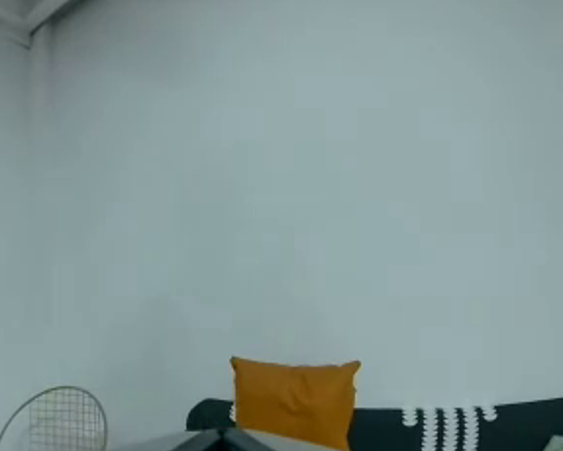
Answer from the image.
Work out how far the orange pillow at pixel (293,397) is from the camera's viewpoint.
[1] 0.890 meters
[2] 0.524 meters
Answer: 1
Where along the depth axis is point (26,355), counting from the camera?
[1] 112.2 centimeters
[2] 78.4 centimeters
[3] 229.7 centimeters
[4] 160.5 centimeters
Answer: 1
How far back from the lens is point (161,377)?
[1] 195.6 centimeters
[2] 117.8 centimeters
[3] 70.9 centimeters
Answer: 2
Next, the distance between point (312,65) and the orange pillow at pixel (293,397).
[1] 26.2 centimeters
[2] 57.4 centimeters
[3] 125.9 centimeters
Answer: 3
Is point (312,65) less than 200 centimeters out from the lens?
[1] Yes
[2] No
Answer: 1
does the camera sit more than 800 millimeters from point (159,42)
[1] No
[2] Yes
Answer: 2
